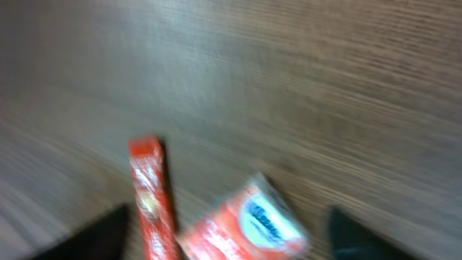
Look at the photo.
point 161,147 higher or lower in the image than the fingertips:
higher
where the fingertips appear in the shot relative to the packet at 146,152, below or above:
below
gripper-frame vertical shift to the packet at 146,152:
down by 2.6 centimetres
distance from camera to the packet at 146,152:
19.2 centimetres
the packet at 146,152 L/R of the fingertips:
left
